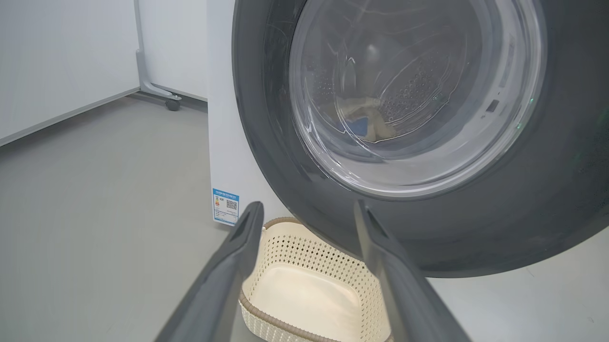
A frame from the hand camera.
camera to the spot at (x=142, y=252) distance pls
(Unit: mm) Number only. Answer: 504
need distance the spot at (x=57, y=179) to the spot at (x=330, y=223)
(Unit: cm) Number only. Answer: 74.7
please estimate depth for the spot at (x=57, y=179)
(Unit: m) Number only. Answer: 0.585
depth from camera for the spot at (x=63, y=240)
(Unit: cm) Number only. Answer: 47.0
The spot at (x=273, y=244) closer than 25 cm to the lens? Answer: No
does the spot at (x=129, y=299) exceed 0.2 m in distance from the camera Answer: Yes
